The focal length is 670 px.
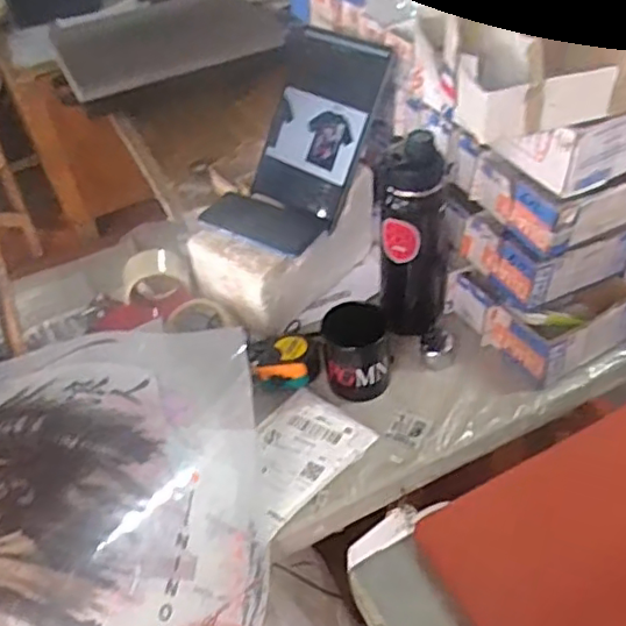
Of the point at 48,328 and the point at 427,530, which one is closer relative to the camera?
the point at 427,530

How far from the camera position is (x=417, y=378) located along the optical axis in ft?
2.898

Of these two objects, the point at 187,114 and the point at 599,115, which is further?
the point at 187,114

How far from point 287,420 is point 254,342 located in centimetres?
13.3

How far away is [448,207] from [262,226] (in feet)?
0.973

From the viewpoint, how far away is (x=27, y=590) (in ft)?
1.793

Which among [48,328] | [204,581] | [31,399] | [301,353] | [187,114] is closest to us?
[204,581]

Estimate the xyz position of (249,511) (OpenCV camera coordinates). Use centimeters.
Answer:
(-6.7, 20.9, 70.6)

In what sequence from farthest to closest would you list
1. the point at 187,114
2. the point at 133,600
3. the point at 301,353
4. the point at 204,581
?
the point at 187,114 → the point at 301,353 → the point at 204,581 → the point at 133,600

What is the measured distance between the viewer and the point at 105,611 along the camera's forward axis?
56.5 centimetres

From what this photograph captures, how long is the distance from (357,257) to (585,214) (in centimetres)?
37.6

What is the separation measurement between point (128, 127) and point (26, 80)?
98.0 cm

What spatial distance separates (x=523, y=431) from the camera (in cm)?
83.8

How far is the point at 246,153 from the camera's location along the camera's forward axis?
47.12 inches

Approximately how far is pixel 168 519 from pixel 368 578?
20.5 cm

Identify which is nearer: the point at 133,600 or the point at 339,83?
the point at 133,600

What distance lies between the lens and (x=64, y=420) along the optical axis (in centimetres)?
68.8

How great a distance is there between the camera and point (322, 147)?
3.151ft

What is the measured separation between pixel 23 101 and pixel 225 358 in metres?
1.905

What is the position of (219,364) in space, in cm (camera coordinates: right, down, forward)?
(-11.2, 6.2, 80.0)

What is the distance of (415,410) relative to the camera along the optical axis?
2.774ft

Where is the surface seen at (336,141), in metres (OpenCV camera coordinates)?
(0.033, -0.240, 0.936)

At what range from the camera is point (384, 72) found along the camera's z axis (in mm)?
889
